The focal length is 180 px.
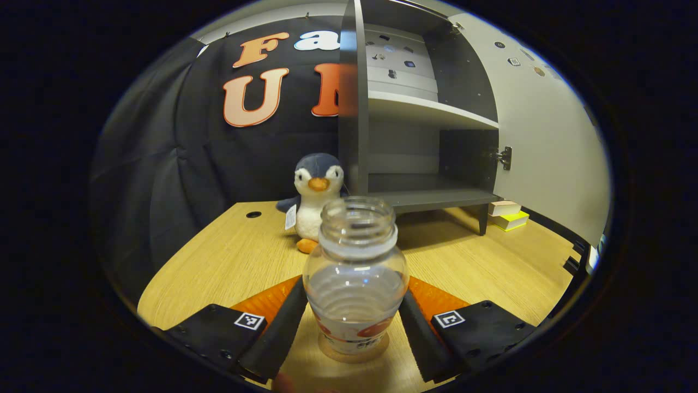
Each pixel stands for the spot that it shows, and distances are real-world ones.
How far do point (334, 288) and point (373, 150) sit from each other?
0.500 meters

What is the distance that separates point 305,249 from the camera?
0.360m

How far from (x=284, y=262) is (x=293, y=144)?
511mm

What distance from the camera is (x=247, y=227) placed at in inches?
18.39

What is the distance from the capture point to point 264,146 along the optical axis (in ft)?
2.063

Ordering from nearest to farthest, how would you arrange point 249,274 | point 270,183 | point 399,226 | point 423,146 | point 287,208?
point 249,274 < point 287,208 < point 399,226 < point 423,146 < point 270,183

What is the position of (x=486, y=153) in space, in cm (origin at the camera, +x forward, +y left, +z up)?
(33.0, -36.2, 13.6)

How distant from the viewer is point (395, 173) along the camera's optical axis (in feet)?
1.800

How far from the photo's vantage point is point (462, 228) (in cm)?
41.9

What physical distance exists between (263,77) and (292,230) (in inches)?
29.39

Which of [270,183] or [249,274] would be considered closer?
[249,274]

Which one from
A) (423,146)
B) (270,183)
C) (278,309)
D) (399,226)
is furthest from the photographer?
(270,183)

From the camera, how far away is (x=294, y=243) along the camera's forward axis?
15.68 inches

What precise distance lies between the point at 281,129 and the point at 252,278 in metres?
0.608

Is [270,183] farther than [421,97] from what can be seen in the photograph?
Yes

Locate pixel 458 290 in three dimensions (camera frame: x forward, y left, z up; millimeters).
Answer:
(216, -191, -177)

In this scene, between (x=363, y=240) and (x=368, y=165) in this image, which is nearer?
(x=363, y=240)

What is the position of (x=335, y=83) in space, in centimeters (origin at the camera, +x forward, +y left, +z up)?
(56.7, 4.7, 54.0)

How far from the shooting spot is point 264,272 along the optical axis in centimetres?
28.7

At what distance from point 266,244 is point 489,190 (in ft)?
1.920

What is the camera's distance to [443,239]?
38.1cm

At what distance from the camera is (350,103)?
288 mm

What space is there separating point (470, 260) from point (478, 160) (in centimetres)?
29.8
